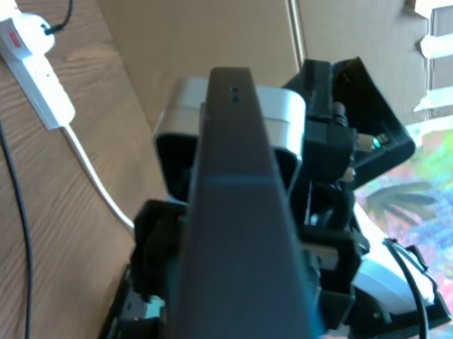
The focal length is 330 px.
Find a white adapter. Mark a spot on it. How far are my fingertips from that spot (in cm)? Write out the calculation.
Where the fingertips would meet: at (224, 296), depth ≈ 9.5 cm
White adapter: at (16, 28), depth ≈ 39.6 cm
Forward = object depth - fingertip depth = 39.6 - 9.5 = 30.1 cm
Right of the fingertips ≈ -25.9 cm
Down from the fingertips ≈ -22.2 cm
Distance = √(forward² + right² + down²) = √(30.1² + (-25.9)² + (-22.2)²) = 45.5 cm
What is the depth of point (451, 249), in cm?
117.1
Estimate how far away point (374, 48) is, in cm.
82.6
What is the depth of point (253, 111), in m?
0.087
